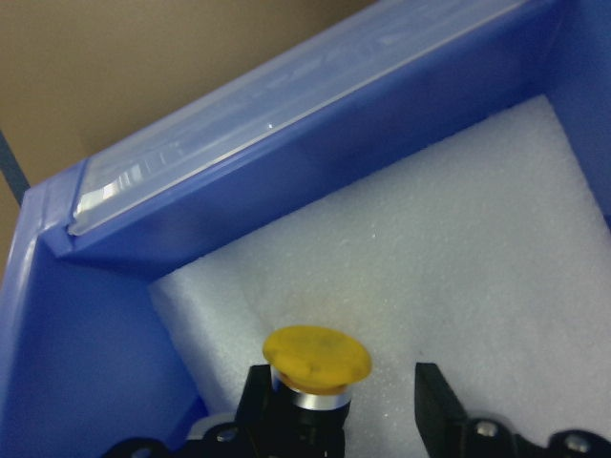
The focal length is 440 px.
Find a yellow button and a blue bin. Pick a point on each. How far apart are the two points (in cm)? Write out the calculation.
Yellow button: at (319, 360), depth ≈ 14.9 cm
Blue bin: at (94, 376), depth ≈ 14.3 cm
Difference across the image ≈ 7.3 cm
Depth difference = 14.9 - 14.3 = 0.6 cm
Total distance = sqrt(difference across the image^2 + depth difference^2) = sqrt(7.3^2 + 0.6^2) = 7.3 cm
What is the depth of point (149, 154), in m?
0.14
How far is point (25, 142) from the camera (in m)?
0.20
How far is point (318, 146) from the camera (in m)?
0.15
